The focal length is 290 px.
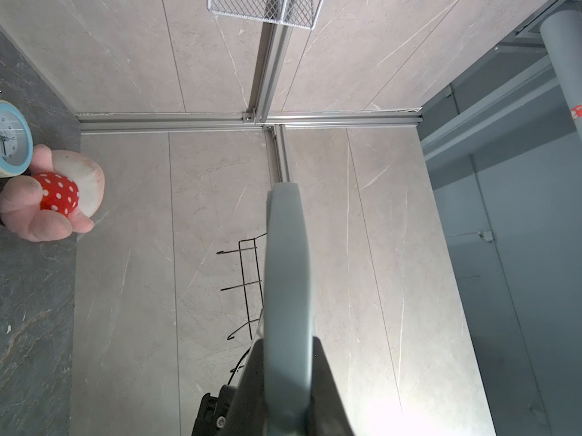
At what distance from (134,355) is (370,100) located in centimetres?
82.1

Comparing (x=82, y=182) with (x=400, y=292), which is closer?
(x=82, y=182)

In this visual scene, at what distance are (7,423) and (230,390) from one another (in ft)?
1.227

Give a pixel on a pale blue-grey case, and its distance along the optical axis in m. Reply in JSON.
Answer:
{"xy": [287, 283], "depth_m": 0.069}

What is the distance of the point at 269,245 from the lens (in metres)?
0.074

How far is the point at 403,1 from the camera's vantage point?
48.1 cm

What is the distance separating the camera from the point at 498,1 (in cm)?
51.5

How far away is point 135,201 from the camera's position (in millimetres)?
685

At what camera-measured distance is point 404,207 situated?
85.5cm

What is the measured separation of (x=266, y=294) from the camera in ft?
0.228

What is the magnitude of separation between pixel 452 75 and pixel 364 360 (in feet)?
2.354

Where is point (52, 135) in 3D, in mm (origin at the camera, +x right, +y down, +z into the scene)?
(-433, -141, 510)

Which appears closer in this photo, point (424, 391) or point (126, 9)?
point (126, 9)

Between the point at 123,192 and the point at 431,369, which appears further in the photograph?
the point at 431,369

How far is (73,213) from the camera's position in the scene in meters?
0.452

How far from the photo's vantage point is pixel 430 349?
78.9 centimetres

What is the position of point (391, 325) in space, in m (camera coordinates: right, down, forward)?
(0.260, 0.256, 0.776)

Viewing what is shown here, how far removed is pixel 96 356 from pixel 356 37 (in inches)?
31.64
